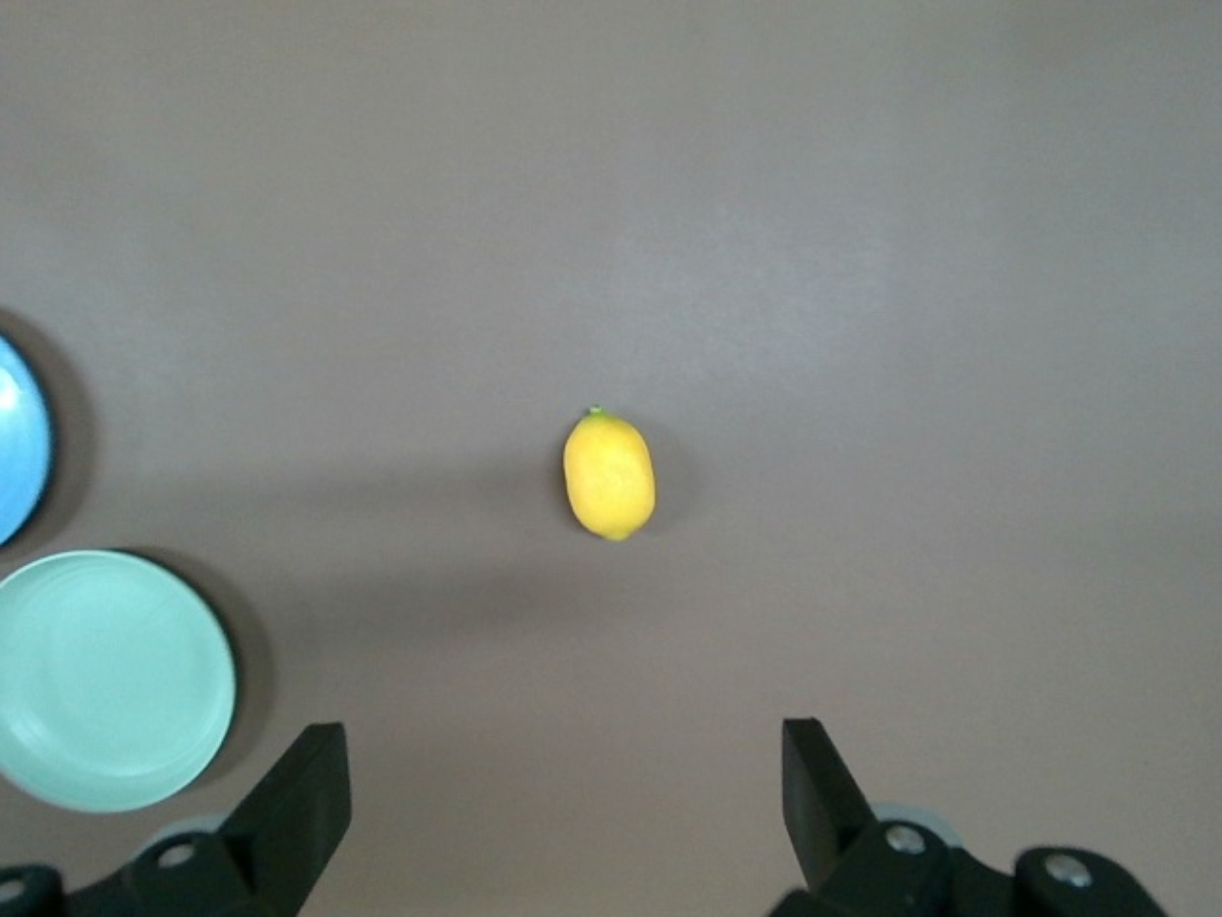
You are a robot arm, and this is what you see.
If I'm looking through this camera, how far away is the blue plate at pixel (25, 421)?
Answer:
In this image, the depth of the blue plate at pixel (25, 421) is roughly 53.2 cm.
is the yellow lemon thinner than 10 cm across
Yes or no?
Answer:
yes
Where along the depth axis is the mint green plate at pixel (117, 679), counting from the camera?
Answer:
Measured from the camera, the mint green plate at pixel (117, 679) is 56.0 cm away.
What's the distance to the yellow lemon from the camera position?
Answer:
The camera depth at the yellow lemon is 48.9 cm.
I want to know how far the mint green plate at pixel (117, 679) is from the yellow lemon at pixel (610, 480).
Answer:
The vector from the mint green plate at pixel (117, 679) to the yellow lemon at pixel (610, 480) has a length of 41.4 cm.
